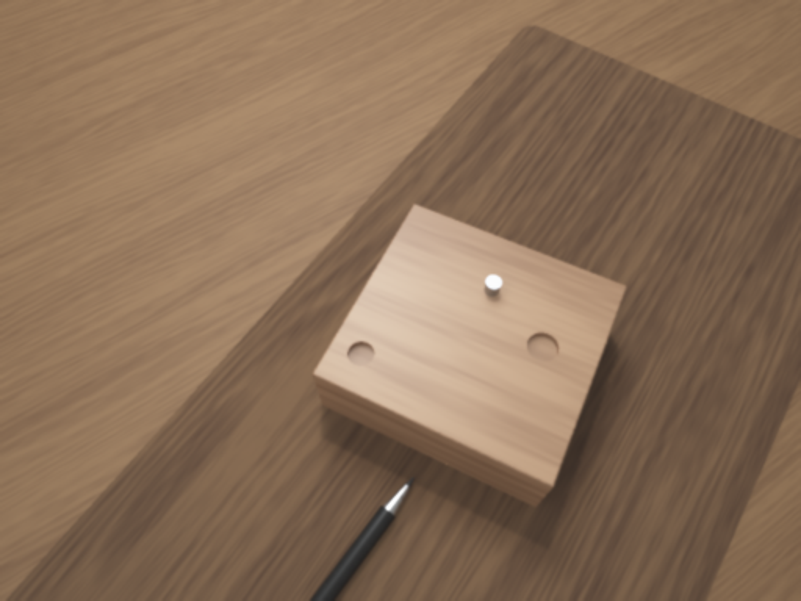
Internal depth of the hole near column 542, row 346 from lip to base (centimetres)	0.3
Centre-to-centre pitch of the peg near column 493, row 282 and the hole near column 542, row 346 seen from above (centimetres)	3.4
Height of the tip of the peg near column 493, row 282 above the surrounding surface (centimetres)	0.7
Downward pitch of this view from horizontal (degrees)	61
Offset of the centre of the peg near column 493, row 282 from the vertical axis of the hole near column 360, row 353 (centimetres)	6.4
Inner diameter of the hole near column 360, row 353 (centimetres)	1.1
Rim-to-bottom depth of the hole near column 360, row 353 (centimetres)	0.3
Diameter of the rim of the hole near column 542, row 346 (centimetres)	1.3
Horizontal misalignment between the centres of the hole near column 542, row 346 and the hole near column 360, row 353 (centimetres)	7.6
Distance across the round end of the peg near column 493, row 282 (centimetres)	0.7
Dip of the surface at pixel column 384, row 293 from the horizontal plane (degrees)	0
